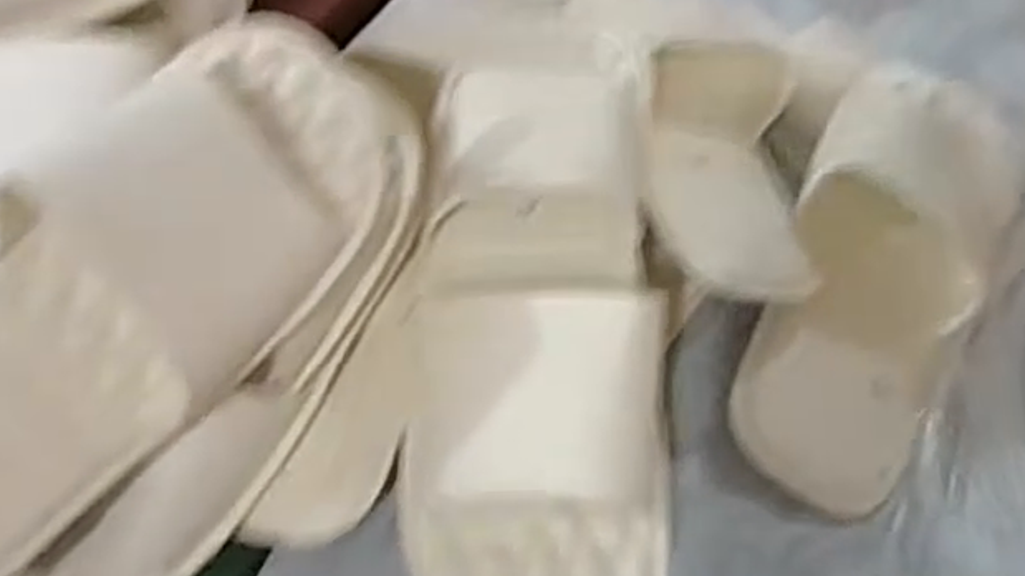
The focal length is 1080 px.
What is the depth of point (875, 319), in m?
0.53
